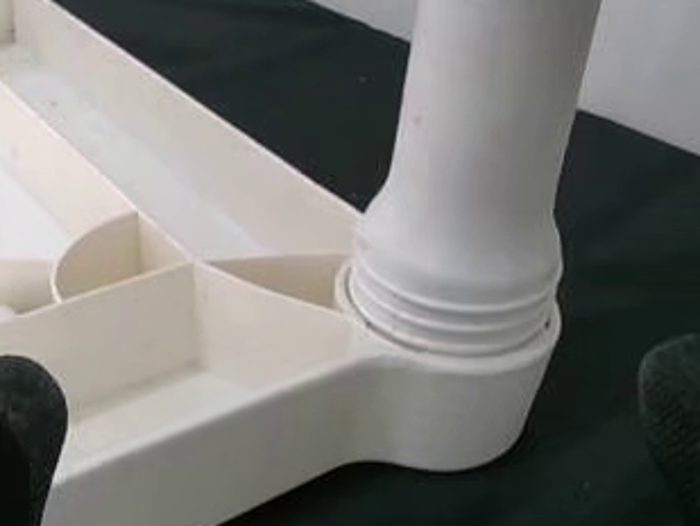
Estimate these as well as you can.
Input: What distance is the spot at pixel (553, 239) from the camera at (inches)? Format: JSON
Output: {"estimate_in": 9.0}
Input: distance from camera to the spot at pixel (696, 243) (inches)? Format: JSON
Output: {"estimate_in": 14.4}
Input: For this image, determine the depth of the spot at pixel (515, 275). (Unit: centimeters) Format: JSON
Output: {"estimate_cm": 22.3}
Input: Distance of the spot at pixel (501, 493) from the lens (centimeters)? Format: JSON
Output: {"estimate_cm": 24.3}
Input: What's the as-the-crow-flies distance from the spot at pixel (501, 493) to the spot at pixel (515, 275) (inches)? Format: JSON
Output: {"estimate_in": 2.4}
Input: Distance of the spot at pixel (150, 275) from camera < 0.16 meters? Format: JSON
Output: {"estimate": false}
